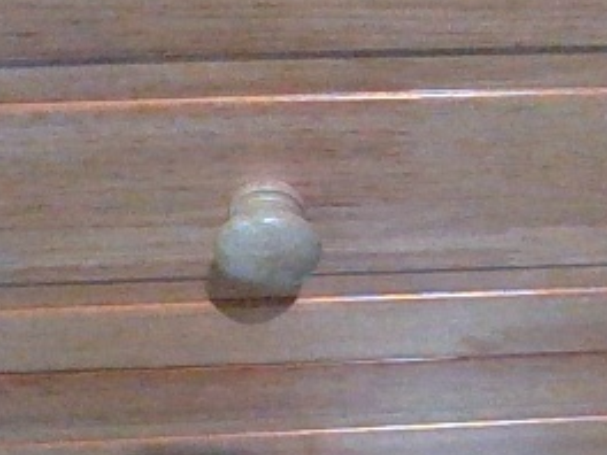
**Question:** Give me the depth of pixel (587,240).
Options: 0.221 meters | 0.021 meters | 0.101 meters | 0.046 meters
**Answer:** 0.221 meters

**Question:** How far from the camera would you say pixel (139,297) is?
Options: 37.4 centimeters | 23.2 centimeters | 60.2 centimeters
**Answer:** 23.2 centimeters

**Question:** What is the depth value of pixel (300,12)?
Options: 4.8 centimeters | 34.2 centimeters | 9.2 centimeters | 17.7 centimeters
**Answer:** 17.7 centimeters

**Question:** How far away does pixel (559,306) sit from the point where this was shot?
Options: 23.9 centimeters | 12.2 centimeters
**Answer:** 23.9 centimeters

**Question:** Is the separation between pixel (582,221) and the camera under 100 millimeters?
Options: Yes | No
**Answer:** No

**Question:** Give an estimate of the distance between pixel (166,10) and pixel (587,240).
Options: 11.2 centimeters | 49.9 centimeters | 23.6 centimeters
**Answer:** 11.2 centimeters

